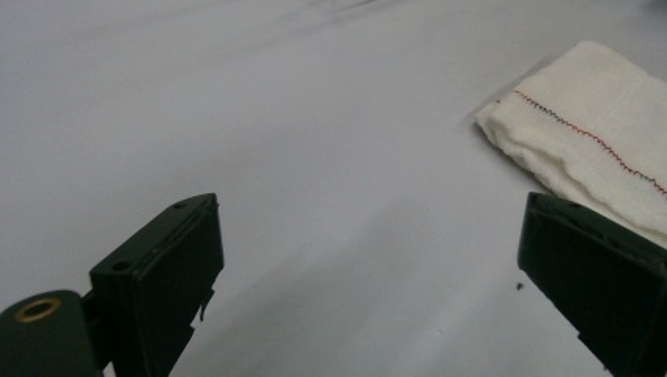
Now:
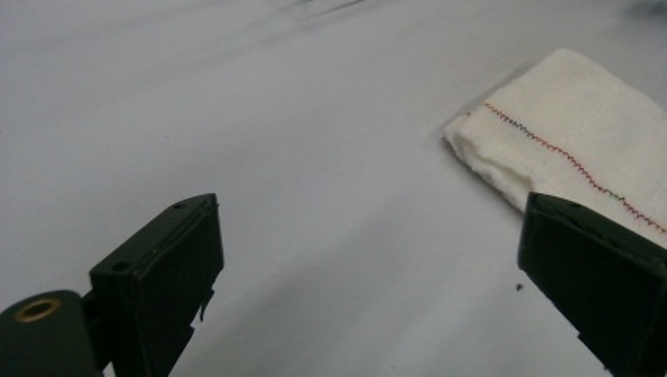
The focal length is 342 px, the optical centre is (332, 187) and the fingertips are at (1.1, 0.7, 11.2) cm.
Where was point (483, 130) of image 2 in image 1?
[514, 115]
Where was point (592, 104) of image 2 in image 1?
[618, 93]
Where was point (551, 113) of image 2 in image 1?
[579, 101]
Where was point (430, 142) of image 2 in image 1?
[461, 127]
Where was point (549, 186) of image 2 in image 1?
[582, 167]
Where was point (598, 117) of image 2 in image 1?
[624, 104]
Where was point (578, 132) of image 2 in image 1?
[606, 118]
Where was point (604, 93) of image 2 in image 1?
[629, 83]
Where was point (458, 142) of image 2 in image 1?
[490, 126]
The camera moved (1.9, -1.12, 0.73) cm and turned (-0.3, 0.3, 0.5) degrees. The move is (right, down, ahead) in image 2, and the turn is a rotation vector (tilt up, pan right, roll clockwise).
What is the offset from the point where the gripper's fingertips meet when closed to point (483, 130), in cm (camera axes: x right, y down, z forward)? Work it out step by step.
Same point in image 1: (514, 115)
Lens distortion: small
With the camera's turn undone = (514, 115) rotated by (0.3, -0.3, -0.5) degrees = (511, 112)
Parallax in x = 511 - 483 = 28 px
Pixels from centre = 511 - 332 = 179 px
Depth = (focal length * move right - pixels from centre * move ahead) / parallax = (342 * 1.9 - 179 * 0.73) / 28 = (649.8 - 130.67) / 28 = 519.13 / 28 = 18.5 cm
Right of the camera = (x - centre x) * depth / focal length = (483 - 332) * 18.5 / 342 = 8.2 cm
Down from the camera = (y - centre y) * depth / focal length = (130 - 187) * 18.5 / 342 = -3.1 cm
Offset = (right, down, depth) - fingertips = (8.2, -3.1, 18.5) - (1.1, 0.7, 11.2) = (7.1, -3.8, 7.3) cm
If I closed now, would that point be between the fingertips? no
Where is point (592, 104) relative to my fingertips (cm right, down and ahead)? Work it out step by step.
Same point in image 1: (618, 93)
Lens distortion: small
With the camera's turn undone = (618, 93) rotated by (0.3, -0.3, -0.5) degrees = (615, 89)
Parallax in x = 615 - 592 = 23 px
Pixels from centre = 615 - 332 = 283 px
Depth = (focal length * move right - pixels from centre * move ahead) / parallax = (342 * 1.9 - 283 * 0.73) / 23 = (649.8 - 206.59) / 23 = 443.21 / 23 = 19.3 cm
Right of the camera ~ 14.9 cm
Down from the camera ~ -4.8 cm
Offset = (right, down, depth) - fingertips = (14.9, -4.8, 19.3) - (1.1, 0.7, 11.2) = (13.8, -5.5, 8.1) cm
If I closed now, would that point be between the fingertips? no
